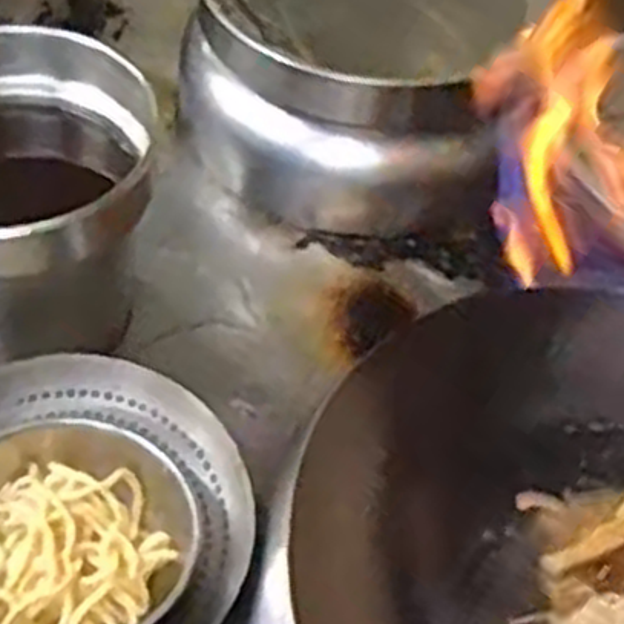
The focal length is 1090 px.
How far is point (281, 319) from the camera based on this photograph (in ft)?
3.044

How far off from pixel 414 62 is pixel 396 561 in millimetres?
598

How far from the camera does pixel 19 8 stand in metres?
1.012

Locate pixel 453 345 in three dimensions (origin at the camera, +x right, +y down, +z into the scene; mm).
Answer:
(88, 21, 717)

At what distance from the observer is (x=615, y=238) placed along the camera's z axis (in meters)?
0.762

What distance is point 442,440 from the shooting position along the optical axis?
69.5 cm

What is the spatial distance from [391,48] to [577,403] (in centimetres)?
48.1

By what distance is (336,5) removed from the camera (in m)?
1.049

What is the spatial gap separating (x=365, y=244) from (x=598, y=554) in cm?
36.9

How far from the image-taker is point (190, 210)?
1.063 meters

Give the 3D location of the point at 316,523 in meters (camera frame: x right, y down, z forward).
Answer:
(0.001, 0.111, 0.582)

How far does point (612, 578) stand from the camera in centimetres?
68.0

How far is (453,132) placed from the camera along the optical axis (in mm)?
918

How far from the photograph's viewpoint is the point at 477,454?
70.2 cm

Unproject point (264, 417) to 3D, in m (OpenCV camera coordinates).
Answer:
(-0.038, 0.081, 0.846)
